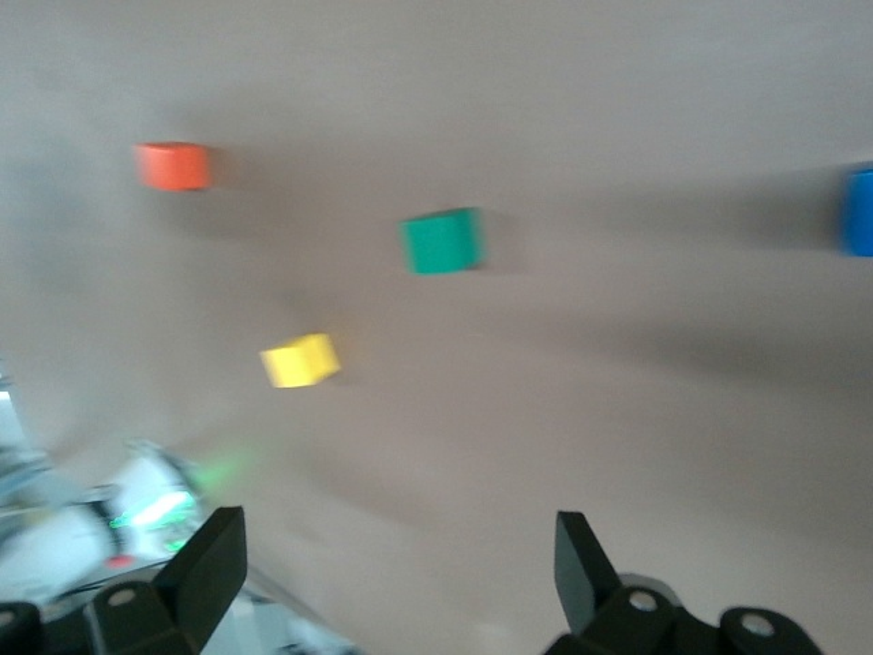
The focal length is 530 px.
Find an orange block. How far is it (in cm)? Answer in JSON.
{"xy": [171, 167], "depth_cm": 62.5}
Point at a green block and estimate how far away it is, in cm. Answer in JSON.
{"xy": [441, 242], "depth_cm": 45.9}
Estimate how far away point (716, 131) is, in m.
0.363
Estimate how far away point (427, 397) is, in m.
0.597
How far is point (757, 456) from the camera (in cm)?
42.3
